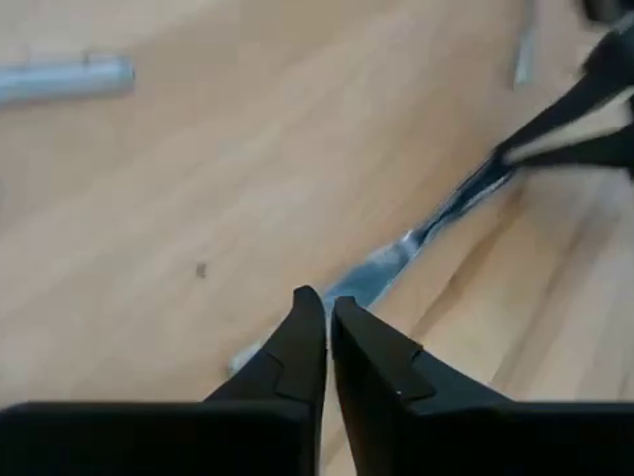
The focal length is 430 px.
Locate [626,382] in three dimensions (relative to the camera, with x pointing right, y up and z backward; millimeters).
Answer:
(184, -86, -266)

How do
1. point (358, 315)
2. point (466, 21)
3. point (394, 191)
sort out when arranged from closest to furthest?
1. point (358, 315)
2. point (394, 191)
3. point (466, 21)

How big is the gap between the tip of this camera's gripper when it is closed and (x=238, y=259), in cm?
8.3

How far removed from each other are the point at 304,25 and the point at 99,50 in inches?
4.59

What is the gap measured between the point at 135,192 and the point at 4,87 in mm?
65

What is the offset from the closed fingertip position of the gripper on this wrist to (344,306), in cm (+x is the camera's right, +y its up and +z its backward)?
(0.4, 0.5, 1.2)

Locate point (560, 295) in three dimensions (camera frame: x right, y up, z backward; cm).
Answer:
(14.6, -3.5, -26.7)

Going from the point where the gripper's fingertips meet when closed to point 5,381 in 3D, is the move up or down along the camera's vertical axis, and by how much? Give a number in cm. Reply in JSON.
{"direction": "down", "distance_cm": 2.7}

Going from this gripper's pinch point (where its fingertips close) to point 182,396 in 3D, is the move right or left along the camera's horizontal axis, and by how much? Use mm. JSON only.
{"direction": "left", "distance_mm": 52}

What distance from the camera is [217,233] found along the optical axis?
0.183 m

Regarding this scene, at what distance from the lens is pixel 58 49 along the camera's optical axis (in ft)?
0.583

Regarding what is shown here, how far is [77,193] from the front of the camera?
0.162m

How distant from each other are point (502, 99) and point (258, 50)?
181mm

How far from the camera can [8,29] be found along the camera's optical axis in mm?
171

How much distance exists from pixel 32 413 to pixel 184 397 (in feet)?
0.441

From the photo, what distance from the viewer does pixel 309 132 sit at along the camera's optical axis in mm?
224

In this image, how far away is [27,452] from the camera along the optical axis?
0.034 meters

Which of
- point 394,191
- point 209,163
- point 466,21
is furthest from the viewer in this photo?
point 466,21

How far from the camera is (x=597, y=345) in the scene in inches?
10.47

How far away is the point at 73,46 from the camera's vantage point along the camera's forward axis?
0.181 m

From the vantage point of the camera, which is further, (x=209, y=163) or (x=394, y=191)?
(x=394, y=191)

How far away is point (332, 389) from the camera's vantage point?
0.603 ft

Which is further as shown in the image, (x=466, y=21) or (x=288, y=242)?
(x=466, y=21)

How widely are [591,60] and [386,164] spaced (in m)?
0.131

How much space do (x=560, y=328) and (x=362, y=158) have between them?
0.153 meters

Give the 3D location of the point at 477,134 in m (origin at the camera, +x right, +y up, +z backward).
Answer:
(0.103, 0.067, -0.285)

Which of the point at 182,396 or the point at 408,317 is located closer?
the point at 182,396
